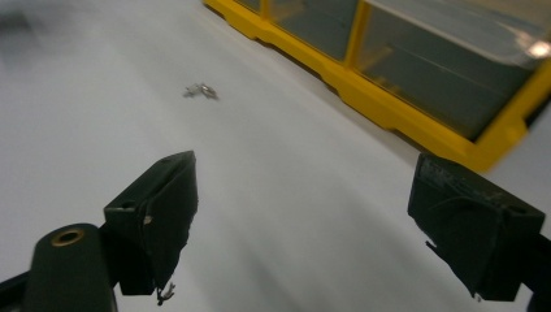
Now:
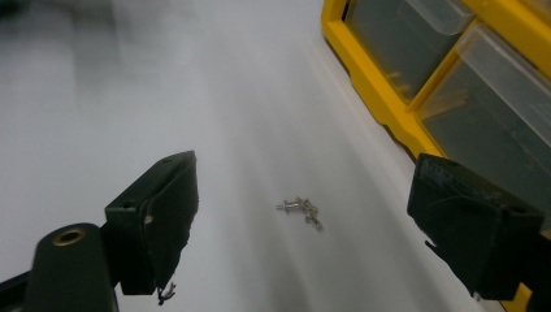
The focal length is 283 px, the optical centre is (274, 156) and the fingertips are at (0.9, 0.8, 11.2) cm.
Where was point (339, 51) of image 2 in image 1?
[214, 6]
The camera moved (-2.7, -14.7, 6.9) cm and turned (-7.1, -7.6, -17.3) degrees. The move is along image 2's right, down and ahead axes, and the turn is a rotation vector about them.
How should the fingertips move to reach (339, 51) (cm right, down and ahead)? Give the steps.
Same point in image 1: (214, 6)
Lens distortion: small
Without the rotation = (214, 6) rotated by (7.1, 7.6, 17.3) degrees = (304, -47)
Parallax in y = -47 - 51 = -98 px
Pixels from centre = -47 - 156 = -203 px
Depth = (focal length * move down - pixels from centre * move ahead) / parallax = (283 * (-14.7) - (-203) * 6.9) / (-98) = (-4160.1 - (-1400.7)) / (-98) = -2759.4 / (-98) = 28.2 cm
Right of the camera: about 6.6 cm
Down from the camera: about -10.6 cm
Offset = (right, down, depth) - fingertips = (6.6, -10.6, 28.2) - (0.9, 0.8, 11.2) = (5.7, -11.4, 17.0) cm
Between the fingers? no
